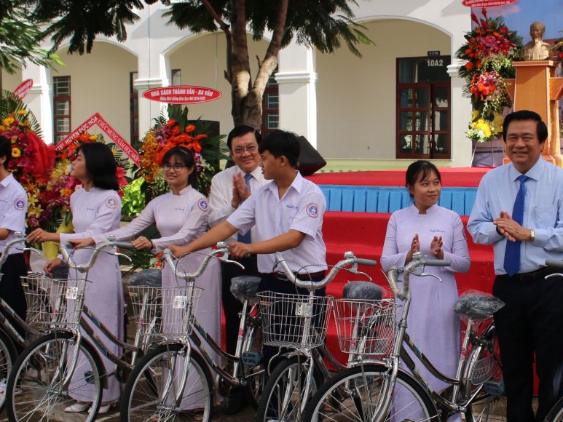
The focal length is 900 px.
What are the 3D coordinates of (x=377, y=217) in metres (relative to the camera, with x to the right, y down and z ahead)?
(0.79, 0.06, 7.34)

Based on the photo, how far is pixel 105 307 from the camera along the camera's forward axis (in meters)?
5.77

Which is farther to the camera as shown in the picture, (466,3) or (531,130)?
(466,3)

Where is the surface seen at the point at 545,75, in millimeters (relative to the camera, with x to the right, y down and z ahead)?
(3163, -1637, 10538)

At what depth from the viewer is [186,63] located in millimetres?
23625

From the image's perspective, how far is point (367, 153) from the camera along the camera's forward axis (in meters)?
20.8

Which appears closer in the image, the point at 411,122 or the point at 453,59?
the point at 453,59

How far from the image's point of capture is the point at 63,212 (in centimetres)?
868

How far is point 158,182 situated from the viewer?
889 cm

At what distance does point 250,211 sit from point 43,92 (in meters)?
19.7

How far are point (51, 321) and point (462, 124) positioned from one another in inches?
521

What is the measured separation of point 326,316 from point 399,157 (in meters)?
16.4

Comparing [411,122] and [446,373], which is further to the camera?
[411,122]

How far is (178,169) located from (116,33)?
14.5 feet

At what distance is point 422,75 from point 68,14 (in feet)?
40.8

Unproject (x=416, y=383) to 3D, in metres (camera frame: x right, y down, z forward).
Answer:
(0.62, 0.79, 4.09)

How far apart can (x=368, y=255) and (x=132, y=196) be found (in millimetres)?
8031

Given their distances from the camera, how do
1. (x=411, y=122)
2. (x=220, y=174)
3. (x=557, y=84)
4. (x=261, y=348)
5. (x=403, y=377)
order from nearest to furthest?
(x=403, y=377) → (x=261, y=348) → (x=220, y=174) → (x=557, y=84) → (x=411, y=122)

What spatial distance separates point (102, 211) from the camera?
570cm

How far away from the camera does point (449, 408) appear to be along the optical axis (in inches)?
178

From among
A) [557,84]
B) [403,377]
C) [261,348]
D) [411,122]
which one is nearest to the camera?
[403,377]

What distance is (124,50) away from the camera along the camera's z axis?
24.3m

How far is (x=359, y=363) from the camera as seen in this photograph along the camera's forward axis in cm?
402
